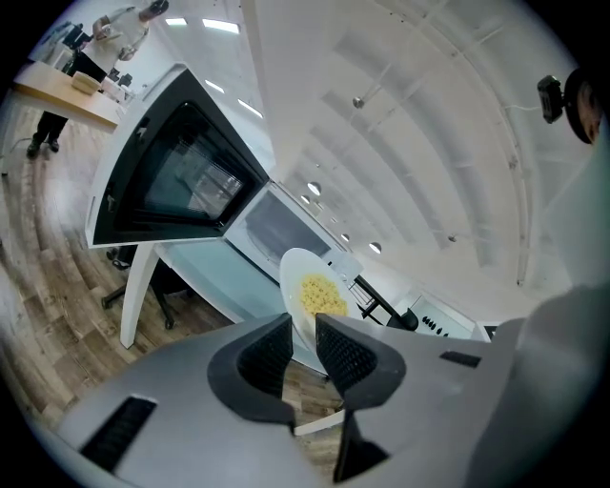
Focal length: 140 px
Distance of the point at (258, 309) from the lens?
31.4 cm.
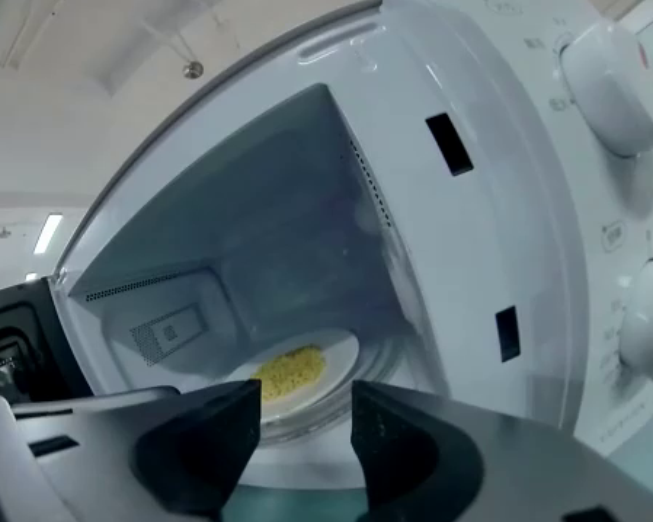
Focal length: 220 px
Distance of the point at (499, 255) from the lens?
7.4 cm.
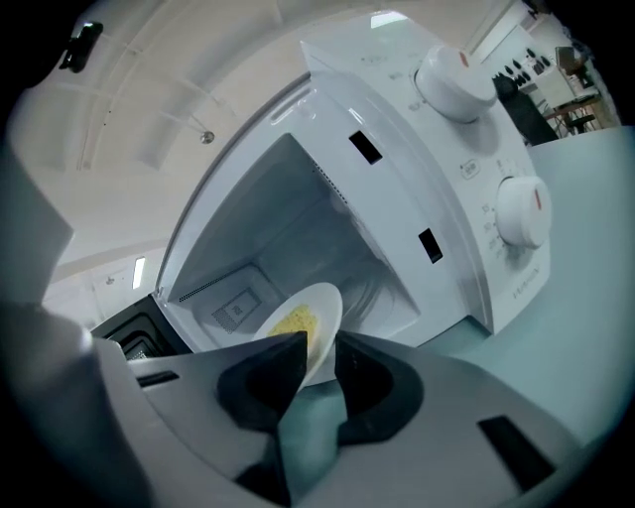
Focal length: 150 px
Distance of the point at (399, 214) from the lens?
9.0 cm.
